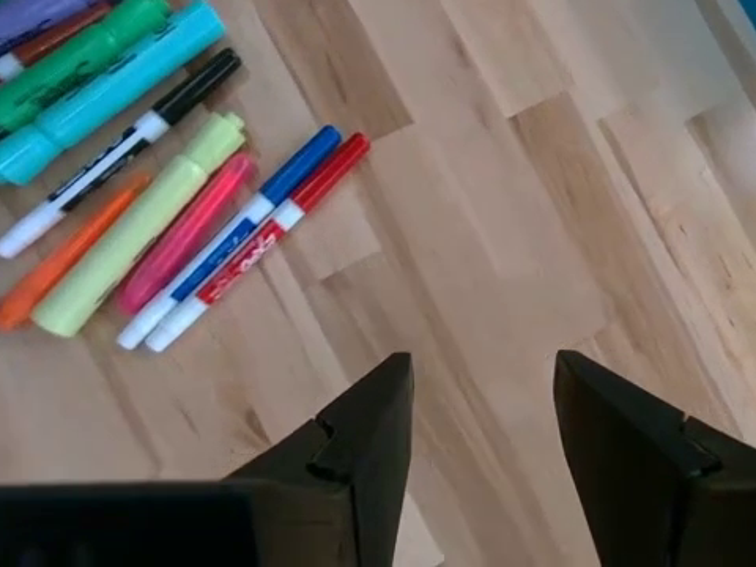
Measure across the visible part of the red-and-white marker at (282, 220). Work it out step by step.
Actual span ≈ 13.8 cm
Opposite edges: (152, 348), (366, 139)
Apparent span = √((366 − 152)² + (348 − 139)²) = 299 px
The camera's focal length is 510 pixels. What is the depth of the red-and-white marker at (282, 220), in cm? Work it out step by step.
Distance from the camera = focal length × actual span ÷ apparent span = 510 × 13.8 ÷ 299 = 23.5 cm
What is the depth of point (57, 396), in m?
0.228
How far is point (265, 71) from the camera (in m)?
0.255
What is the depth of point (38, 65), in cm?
22.8
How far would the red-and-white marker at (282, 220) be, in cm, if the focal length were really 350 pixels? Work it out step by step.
Distance from the camera = focal length × actual span ÷ apparent span = 350 × 13.8 ÷ 299 = 16.2 cm
